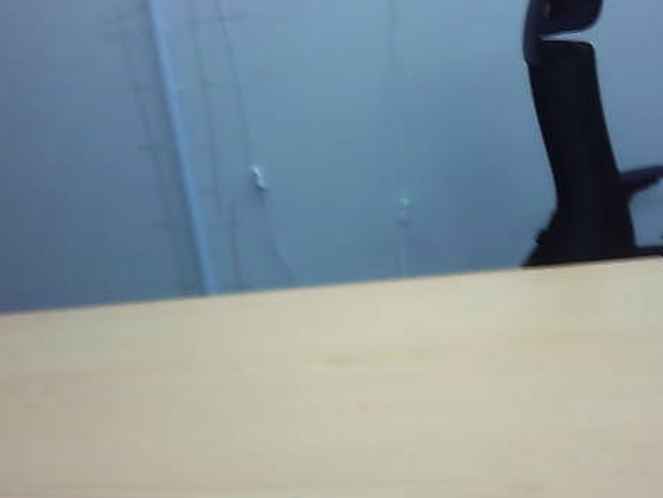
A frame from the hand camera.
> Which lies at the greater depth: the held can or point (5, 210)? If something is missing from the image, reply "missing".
missing
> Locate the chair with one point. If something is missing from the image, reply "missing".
(576, 119)
